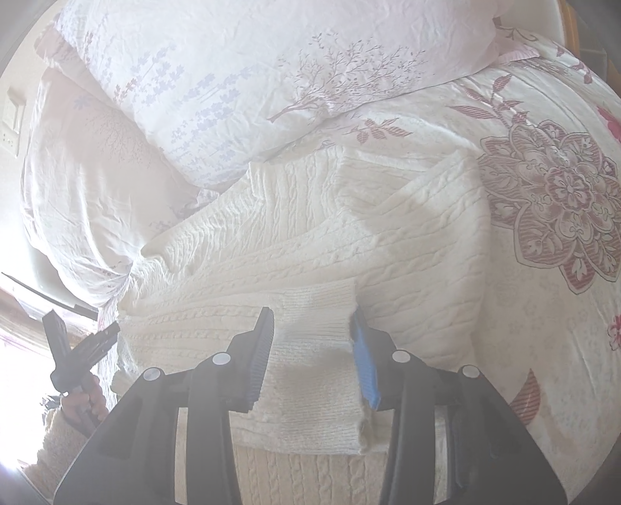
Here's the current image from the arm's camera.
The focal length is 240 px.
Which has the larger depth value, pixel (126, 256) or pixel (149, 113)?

pixel (126, 256)

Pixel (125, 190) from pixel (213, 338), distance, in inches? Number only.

7.9

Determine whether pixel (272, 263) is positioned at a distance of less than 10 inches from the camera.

Yes

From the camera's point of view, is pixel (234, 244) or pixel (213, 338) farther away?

pixel (234, 244)

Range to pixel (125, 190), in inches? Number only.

8.0

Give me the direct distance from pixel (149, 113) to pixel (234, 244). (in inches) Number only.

6.0

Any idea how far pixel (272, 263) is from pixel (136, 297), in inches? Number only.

10.8

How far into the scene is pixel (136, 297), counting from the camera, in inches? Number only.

11.2

